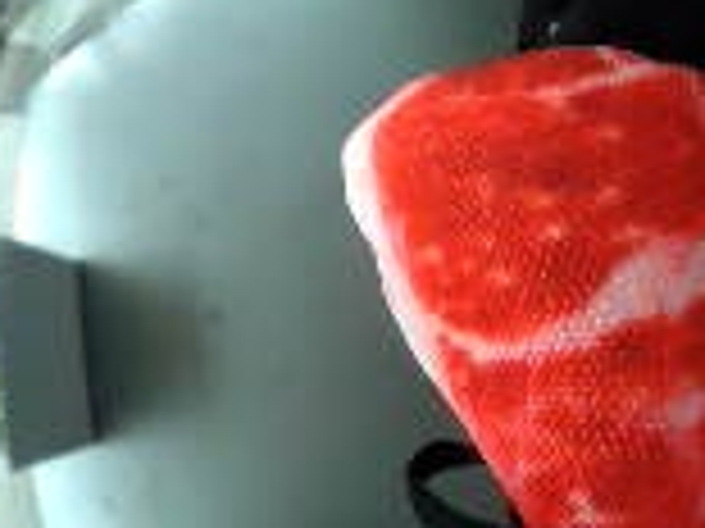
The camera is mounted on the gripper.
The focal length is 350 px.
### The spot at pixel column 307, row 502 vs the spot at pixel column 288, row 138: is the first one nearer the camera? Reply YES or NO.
YES

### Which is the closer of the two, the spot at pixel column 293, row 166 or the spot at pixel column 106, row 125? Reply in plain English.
That's the spot at pixel column 293, row 166.

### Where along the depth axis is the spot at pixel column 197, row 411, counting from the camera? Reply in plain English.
Roughly 37.6 centimeters.

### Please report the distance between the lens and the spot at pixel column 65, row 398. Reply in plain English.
It's roughly 36.5 centimeters from the lens.

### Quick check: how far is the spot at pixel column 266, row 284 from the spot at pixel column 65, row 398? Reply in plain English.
Looks like 34.0 centimeters.

